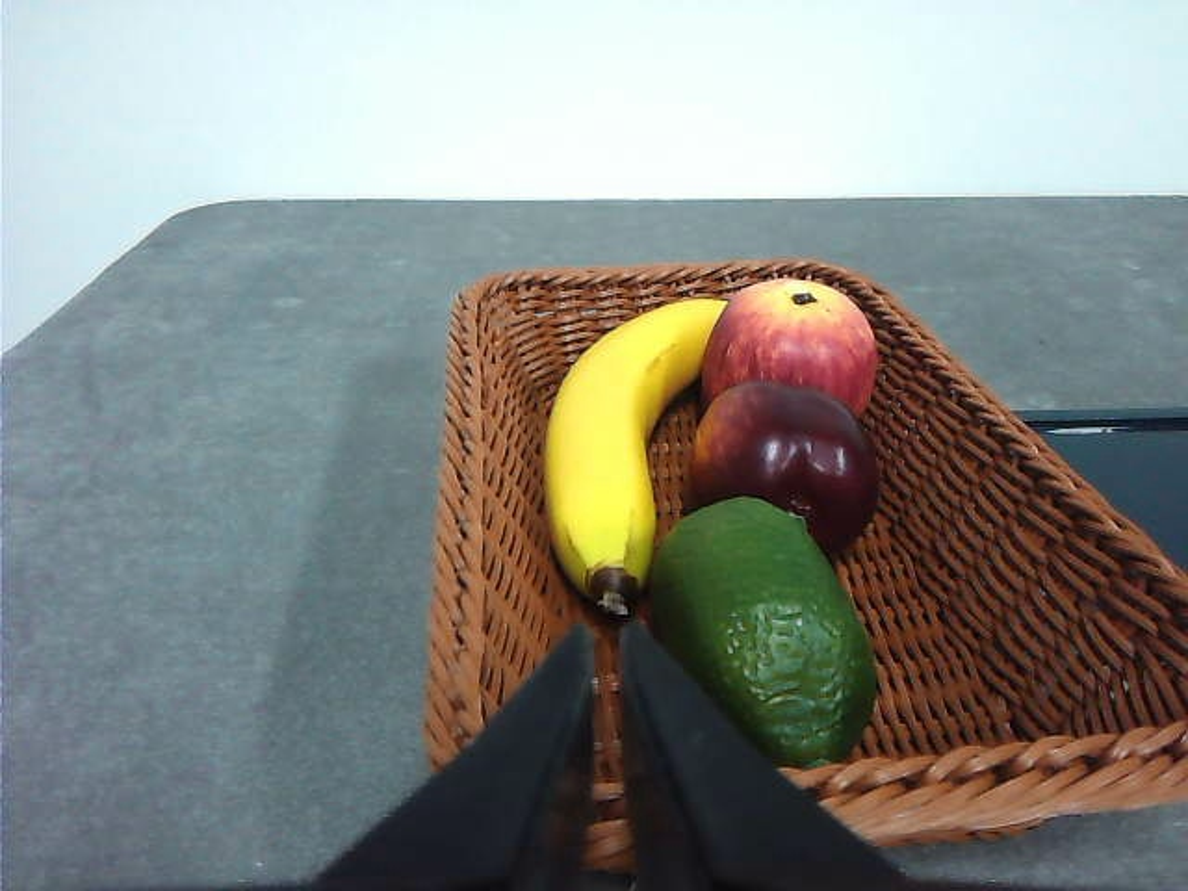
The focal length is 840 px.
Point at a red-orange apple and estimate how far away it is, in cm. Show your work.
Position in the image: (791, 340)
Edges: (711, 337), (877, 351)
Apparent span = sqrt((877 - 711)^2 + (351 - 337)^2) = 167 px
Physical span ≈ 6.6 cm
Depth = focal length * physical span / apparent span = 840 * 6.6 / 167 = 33.2 cm
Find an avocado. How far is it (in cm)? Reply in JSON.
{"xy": [767, 628], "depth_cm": 20.2}
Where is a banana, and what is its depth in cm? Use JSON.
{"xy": [609, 448], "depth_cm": 29.9}
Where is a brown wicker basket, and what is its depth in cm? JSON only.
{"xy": [487, 557], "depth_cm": 22.5}
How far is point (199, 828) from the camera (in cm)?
22.7
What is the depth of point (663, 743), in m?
0.087
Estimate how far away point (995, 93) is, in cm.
68.6
